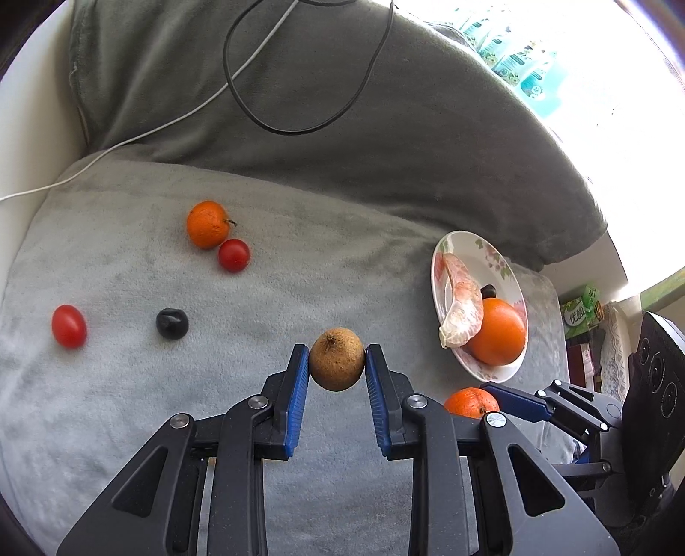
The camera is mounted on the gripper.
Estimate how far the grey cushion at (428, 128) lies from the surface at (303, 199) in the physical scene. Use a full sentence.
The direct distance between the surface at (303, 199) and the grey cushion at (428, 128) works out to 14.2cm.
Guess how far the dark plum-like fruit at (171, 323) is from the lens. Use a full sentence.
In this image, the depth of the dark plum-like fruit at (171, 323) is roughly 14.6cm.
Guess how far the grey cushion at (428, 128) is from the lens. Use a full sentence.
In camera coordinates, the grey cushion at (428, 128) has a depth of 21.2cm.
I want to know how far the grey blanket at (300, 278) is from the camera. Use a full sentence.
Relative to the camera, the grey blanket at (300, 278) sits at a depth of 21.2cm.
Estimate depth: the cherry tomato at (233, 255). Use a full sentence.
In this image, the depth of the cherry tomato at (233, 255) is roughly 18.2cm.
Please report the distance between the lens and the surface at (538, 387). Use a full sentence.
The surface at (538, 387) is at a depth of 29.0cm.
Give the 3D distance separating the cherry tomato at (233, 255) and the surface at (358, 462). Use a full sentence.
The real-world distance between the cherry tomato at (233, 255) and the surface at (358, 462) is approximately 18.5cm.
